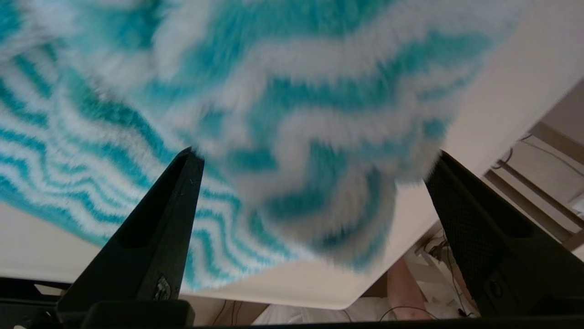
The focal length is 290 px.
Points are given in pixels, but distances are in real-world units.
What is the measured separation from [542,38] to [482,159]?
3.11 inches

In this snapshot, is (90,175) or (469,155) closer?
(90,175)

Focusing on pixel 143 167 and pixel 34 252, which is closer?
pixel 143 167

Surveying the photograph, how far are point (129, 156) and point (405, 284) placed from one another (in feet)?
4.18

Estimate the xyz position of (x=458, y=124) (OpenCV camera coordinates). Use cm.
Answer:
(10.2, -2.5, 18.1)

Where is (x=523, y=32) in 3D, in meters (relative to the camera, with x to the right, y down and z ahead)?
(0.117, -0.068, 0.149)

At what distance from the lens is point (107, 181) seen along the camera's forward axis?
152 mm

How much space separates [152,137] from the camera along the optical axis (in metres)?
0.13

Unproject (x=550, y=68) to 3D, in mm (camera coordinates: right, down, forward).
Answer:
(146, -55, 167)

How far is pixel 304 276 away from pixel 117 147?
17.4 cm

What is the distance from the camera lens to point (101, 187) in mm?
156

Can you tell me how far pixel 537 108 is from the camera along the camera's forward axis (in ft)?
0.60

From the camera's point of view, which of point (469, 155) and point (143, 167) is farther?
point (469, 155)

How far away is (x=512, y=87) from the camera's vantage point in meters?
0.17

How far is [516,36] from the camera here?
0.491 feet

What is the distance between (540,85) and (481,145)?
4.5 cm

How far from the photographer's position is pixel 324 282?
256 mm

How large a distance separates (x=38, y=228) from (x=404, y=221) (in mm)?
240

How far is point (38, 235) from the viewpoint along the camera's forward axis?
0.575 feet

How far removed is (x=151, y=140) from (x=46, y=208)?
0.08 m

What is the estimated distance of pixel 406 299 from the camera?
3.757 feet
